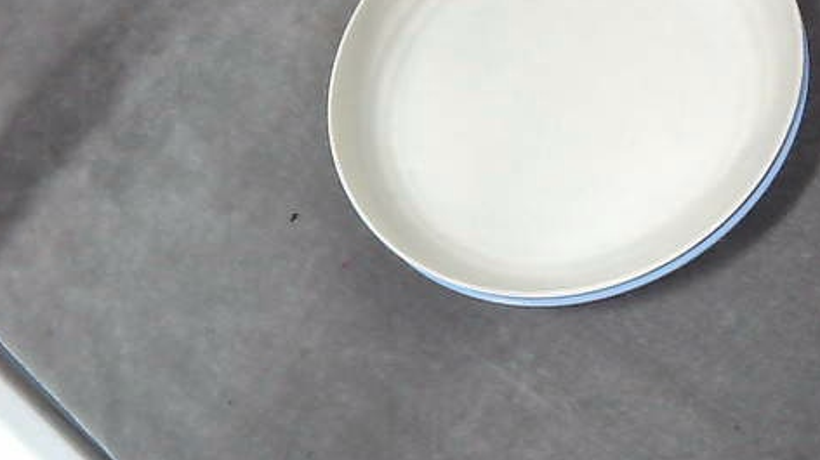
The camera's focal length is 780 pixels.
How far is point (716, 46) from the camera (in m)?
0.340
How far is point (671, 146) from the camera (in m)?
0.335
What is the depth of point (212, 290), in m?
0.406
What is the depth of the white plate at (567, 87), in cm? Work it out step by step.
Real size ≈ 20.2 cm
Edges: (329, 107), (801, 107)
Size in the image = 801 − 329 = 472 px
Distance from the camera = focal length × real size ÷ size in the image = 780 × 20.2 ÷ 472 = 33.4 cm
